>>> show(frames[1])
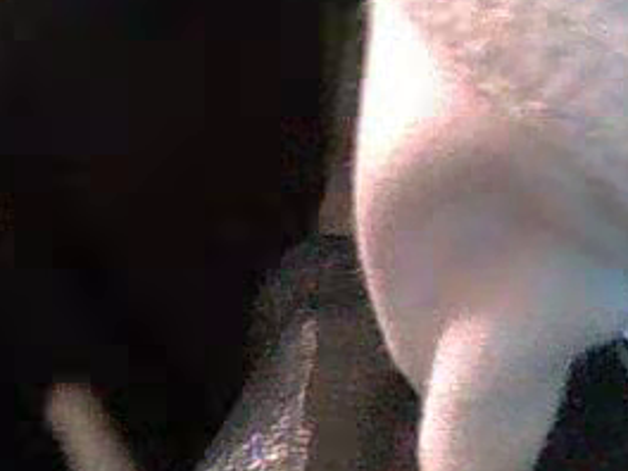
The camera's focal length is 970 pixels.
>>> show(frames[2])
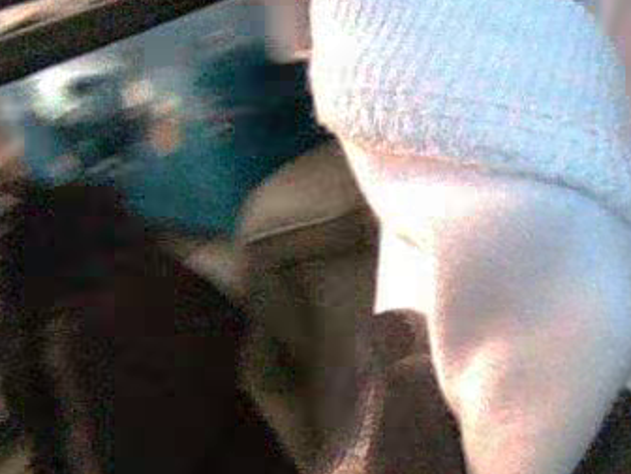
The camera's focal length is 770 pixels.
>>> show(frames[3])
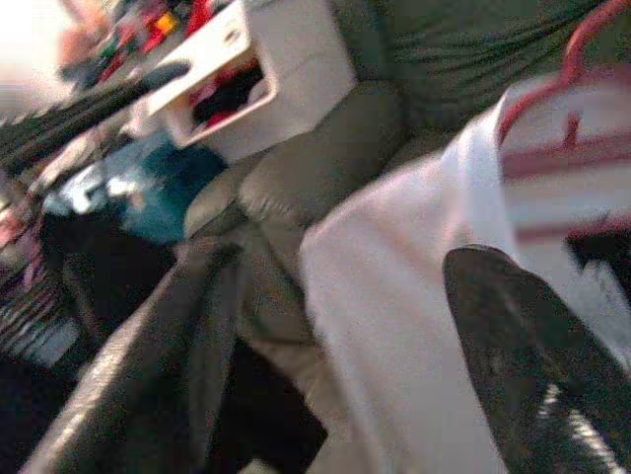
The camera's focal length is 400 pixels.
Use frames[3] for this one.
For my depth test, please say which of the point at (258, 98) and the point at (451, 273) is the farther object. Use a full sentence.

Of the point at (258, 98) and the point at (451, 273), the one sitting further away is the point at (258, 98).

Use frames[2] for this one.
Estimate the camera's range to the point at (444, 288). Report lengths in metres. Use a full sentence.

The depth of the point at (444, 288) is 0.06 meters.

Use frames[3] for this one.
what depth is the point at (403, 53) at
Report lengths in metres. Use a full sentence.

The distance between the lens and the point at (403, 53) is 0.95 meters.

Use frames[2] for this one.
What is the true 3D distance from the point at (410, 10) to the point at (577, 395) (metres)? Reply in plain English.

Straight-line distance, the point at (410, 10) to the point at (577, 395): 0.04 meters.

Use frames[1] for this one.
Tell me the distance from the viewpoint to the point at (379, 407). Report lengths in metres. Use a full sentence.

From the lens, the point at (379, 407) is about 0.06 meters away.

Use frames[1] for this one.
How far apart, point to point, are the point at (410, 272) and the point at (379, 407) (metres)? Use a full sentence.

Measured in 3D, the distance from the point at (410, 272) to the point at (379, 407) is 0.01 meters.

